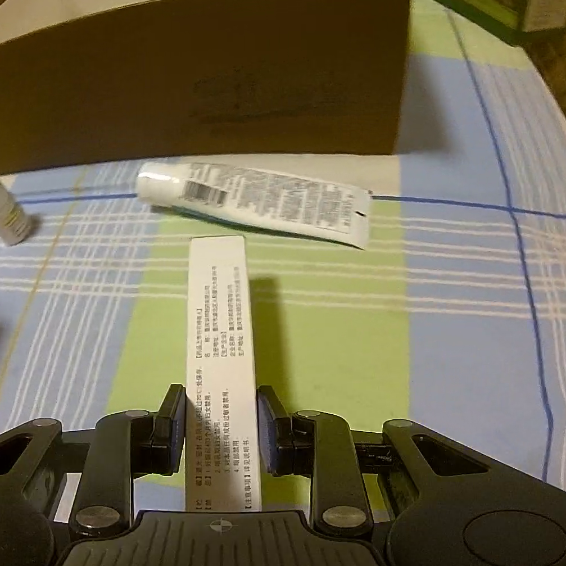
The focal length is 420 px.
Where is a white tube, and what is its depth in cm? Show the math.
Location: (276, 201)
Opposite edges: (138, 174), (368, 219)
Apparent span = sqrt((368 - 138)**2 + (219 - 174)**2) = 234 px
Actual span ~ 14.0 cm
Depth = focal length * actual span / apparent span = 420 * 14.0 / 234 = 25.1 cm
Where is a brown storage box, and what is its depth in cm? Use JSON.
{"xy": [126, 49], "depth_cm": 20.2}
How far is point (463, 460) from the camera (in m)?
0.070
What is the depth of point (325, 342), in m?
0.204
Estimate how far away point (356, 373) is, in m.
0.192
